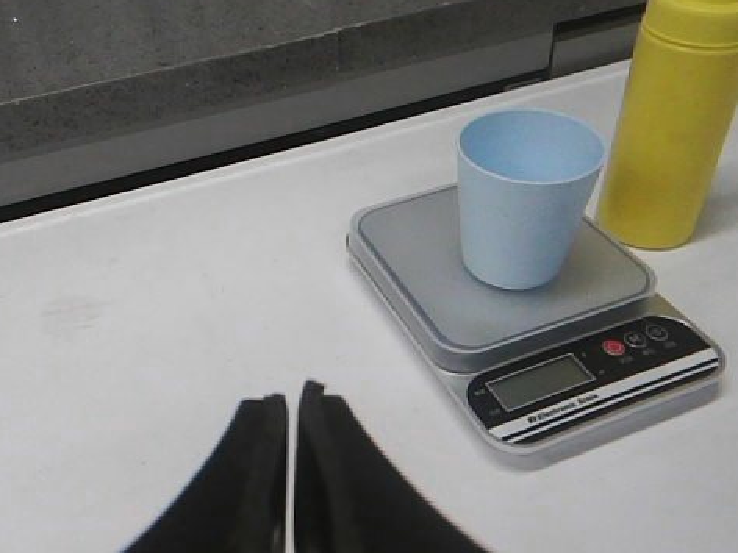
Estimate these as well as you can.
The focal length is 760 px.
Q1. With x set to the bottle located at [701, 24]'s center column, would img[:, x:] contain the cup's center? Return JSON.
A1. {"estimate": "no"}

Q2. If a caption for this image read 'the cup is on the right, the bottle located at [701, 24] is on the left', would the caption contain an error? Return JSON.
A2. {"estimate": "yes"}

